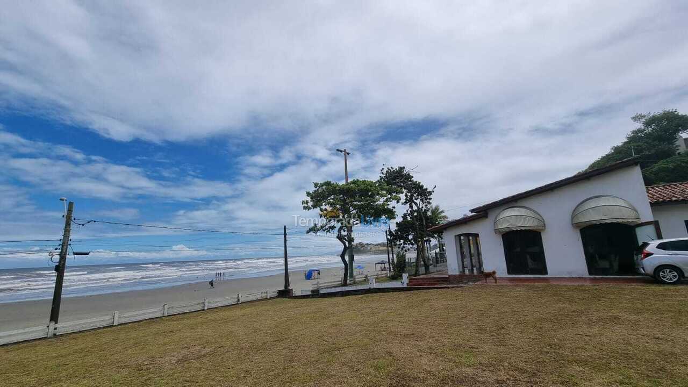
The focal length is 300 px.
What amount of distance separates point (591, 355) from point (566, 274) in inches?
401

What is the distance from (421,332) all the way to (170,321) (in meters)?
11.6

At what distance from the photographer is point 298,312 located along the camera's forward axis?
1216cm

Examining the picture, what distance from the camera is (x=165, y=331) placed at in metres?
10.6

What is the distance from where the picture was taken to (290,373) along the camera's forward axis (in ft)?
17.3

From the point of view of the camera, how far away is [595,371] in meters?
4.35

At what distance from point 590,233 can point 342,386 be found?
13511 mm

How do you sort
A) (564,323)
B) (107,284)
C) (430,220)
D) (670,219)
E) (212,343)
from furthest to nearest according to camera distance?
(107,284) > (430,220) > (670,219) > (212,343) > (564,323)

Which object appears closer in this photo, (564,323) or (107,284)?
(564,323)

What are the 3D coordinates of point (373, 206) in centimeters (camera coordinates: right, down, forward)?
(236, 102, 2447)

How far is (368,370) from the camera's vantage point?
16.6 ft

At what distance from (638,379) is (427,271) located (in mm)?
22811

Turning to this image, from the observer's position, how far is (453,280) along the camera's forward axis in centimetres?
1505

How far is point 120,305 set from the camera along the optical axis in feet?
84.6

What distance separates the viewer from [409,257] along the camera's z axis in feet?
112

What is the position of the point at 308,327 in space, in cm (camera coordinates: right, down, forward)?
(-103, 391, 890)

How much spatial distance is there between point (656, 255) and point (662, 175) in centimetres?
3105

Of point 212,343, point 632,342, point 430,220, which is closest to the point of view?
point 632,342

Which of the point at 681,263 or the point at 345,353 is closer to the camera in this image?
the point at 345,353

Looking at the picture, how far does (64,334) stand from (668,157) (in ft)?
184

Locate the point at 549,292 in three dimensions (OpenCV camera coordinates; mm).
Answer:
(6779, 3278, 10047)

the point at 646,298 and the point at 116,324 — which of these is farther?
the point at 116,324

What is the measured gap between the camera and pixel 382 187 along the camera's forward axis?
2517 centimetres
